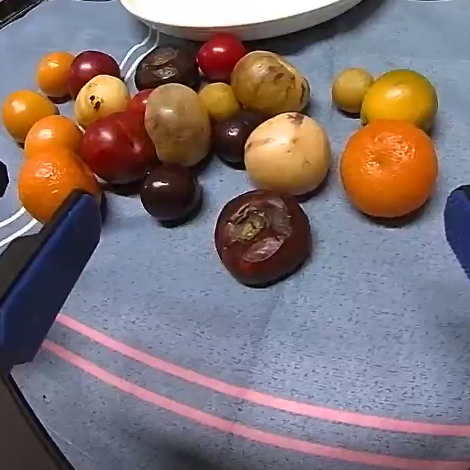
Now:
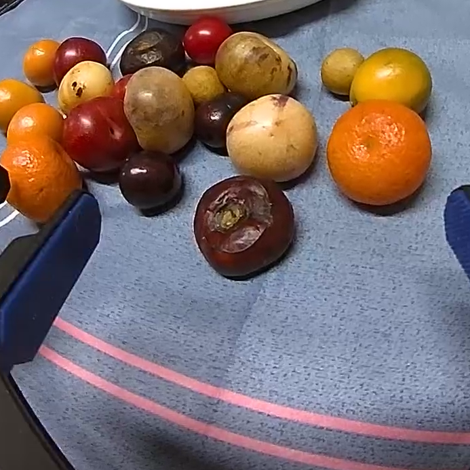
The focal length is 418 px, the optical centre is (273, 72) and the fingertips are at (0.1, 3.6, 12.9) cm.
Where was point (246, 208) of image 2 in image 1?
[266, 220]
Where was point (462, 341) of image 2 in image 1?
[467, 342]
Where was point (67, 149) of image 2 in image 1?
[86, 161]
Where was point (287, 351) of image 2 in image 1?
[306, 353]
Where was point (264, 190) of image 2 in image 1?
[283, 203]
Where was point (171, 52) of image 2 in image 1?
[185, 67]
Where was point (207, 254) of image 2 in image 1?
[229, 263]
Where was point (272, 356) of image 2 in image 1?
[293, 357]
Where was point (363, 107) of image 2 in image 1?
[375, 126]
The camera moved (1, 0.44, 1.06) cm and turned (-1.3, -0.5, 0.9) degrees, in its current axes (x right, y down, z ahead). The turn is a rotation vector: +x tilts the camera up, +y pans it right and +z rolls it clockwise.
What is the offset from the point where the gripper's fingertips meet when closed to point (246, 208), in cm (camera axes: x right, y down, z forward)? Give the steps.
Match in image 1: (266, 220)
Lens distortion: small
Corrected for the turn = (266, 220) rotated by (1.3, 0.5, -0.9) degrees = (272, 209)
Parallax in x = 272 − 246 = 26 px
Pixels from centre = 272 − 273 = -1 px
Depth = (focal length × move right − pixels from centre × move ahead) / parallax = (418 × 1 − (-1) × 1.06) / 26 = (418 − (-1.06)) / 26 = 419.06 / 26 = 16.1 cm
Right of the camera ≈ -1.1 cm
Down from the camera ≈ 5.4 cm
Offset = (right, down, depth) − fingertips = (-1.1, 5.4, 16.1) − (0.1, 3.6, 12.9) = (-1.2, 1.8, 3.2) cm
Is that point where the fingertips would close? no
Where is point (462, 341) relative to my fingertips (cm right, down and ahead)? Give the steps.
Match in image 1: (467, 342)
Lens distortion: too large to triangulate
Depth ≈ 10.9 cm
Right of the camera ≈ 6.4 cm
Down from the camera ≈ 9.1 cm
Offset = (right, down, depth) − fingertips = (6.4, 9.1, 10.9) − (0.1, 3.6, 12.9) = (6.3, 5.5, -2.0) cm
Is that point where the fingertips would close? no
